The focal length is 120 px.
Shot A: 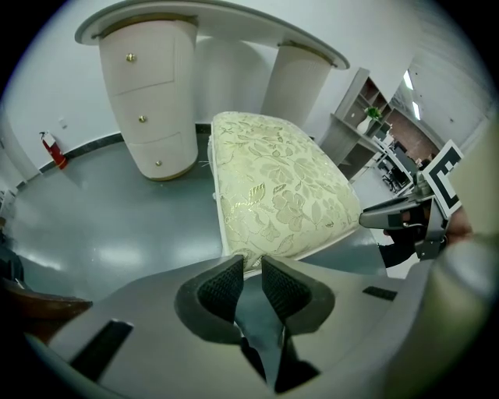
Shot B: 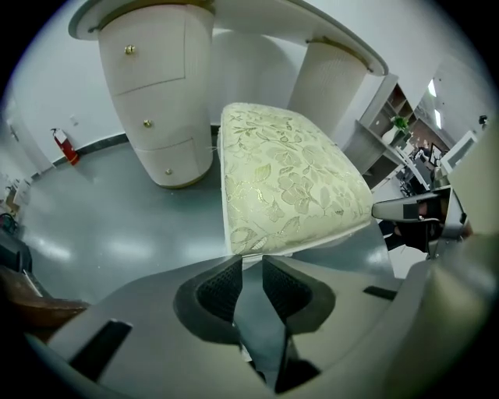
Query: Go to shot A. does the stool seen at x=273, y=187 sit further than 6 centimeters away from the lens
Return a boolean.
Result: True
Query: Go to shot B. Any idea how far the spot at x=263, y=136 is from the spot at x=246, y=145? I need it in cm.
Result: Around 3.2 centimeters, point to point.
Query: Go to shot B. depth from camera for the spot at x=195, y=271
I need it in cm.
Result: I'd estimate 6.5 centimeters.
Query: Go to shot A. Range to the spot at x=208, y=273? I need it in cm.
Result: Roughly 6.7 centimeters.
